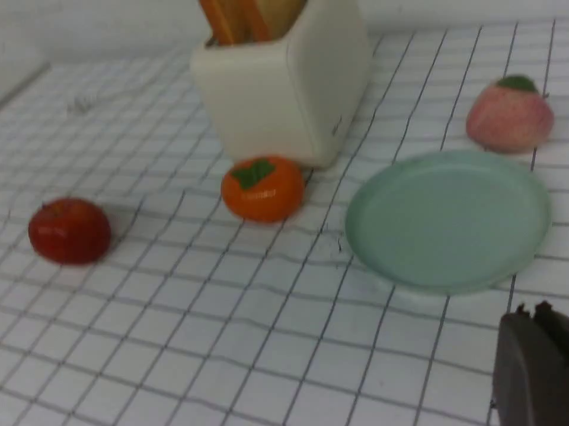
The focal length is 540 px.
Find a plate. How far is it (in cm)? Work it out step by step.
Pixel: (448, 218)
Endpoints: (344, 222), (550, 222)
Apparent size = 550 - 344 = 206 px
True size ≈ 18.5 cm
Depth = focal length * true size / apparent size = 540 * 18.5 / 206 = 48.5 cm
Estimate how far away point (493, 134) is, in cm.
52.8
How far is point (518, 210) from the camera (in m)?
0.494
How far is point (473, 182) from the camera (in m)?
0.535
